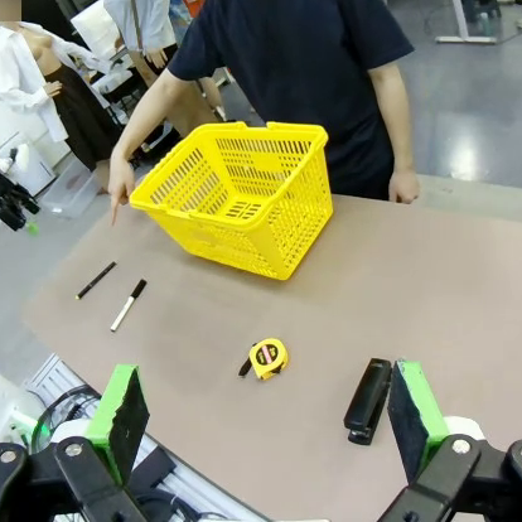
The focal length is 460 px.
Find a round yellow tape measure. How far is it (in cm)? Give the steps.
Location: (267, 358)
Edges: (258, 377), (277, 339)
Size in pixels = sqrt((277 - 258)^2 + (377 - 339)^2) = 42 px
Real size ≈ 6.8 cm
Distance = focal length * real size / size in pixels = 460 * 6.8 / 42 = 74.5 cm
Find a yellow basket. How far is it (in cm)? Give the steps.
Location: (240, 193)
Edges: (160, 162), (331, 213)
Size in pixels = sqrt((331 - 160)^2 + (213 - 162)^2) = 178 px
Real size ≈ 37.2 cm
Distance = focal length * real size / size in pixels = 460 * 37.2 / 178 = 96.1 cm
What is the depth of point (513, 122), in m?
2.292
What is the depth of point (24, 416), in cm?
94.6
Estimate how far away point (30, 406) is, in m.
0.994
